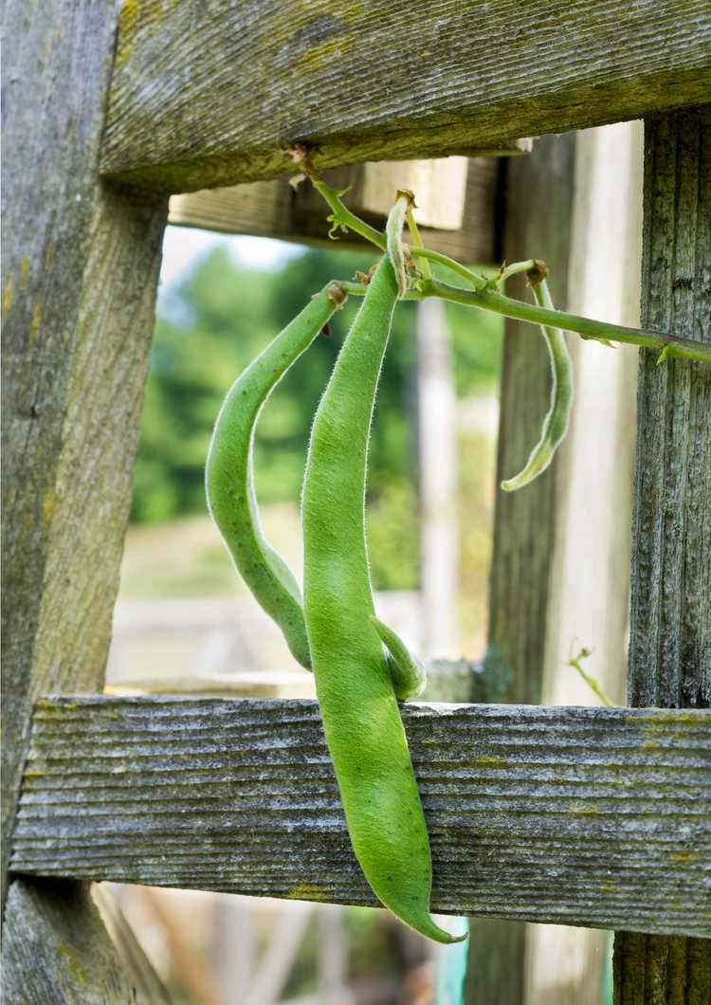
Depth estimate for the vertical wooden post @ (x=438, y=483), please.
327.0 cm
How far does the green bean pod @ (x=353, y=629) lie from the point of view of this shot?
44.8 cm
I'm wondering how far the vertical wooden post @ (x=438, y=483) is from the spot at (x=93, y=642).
274.5 cm
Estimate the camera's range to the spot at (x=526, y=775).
44.8 cm
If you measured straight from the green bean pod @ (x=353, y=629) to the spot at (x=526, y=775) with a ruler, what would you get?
5.9 cm
